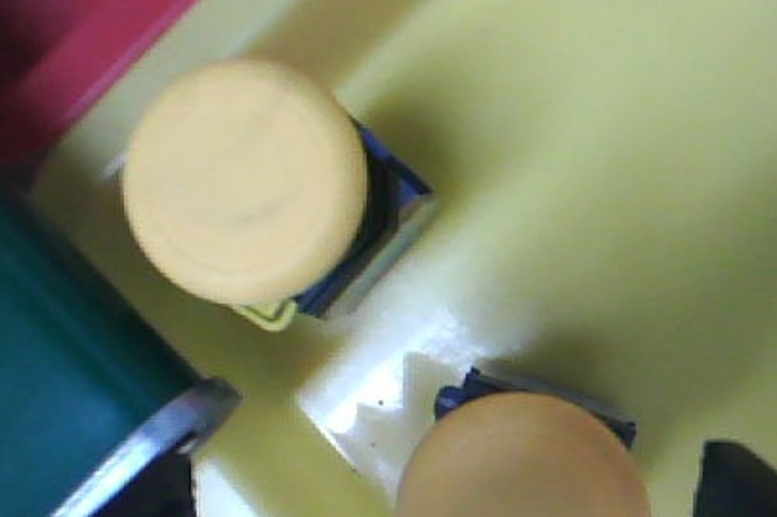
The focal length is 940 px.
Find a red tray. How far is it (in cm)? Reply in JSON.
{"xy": [16, 8], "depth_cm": 23.0}
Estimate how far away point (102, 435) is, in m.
0.156
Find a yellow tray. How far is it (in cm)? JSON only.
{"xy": [720, 90], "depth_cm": 21.2}
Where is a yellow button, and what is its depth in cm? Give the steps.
Pixel: (245, 166)
Edge pixels: (179, 282), (312, 82)
Apparent span = √((312 - 179)² + (282 - 82)²) = 240 px
True span ≈ 3.8 cm
Depth = focal length × true span / apparent span = 940 × 3.8 / 240 = 14.9 cm
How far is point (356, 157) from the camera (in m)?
0.147
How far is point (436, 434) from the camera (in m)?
0.150
